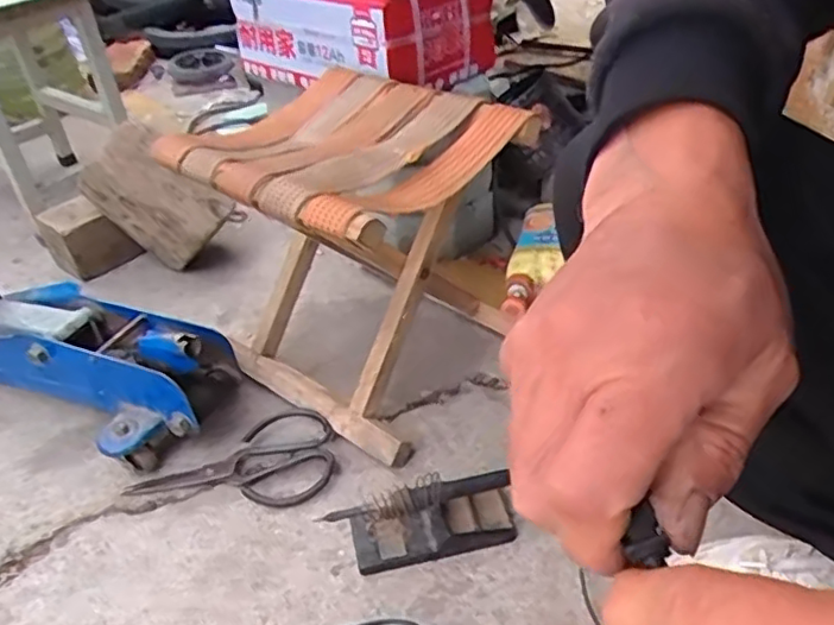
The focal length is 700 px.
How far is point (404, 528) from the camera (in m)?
0.620
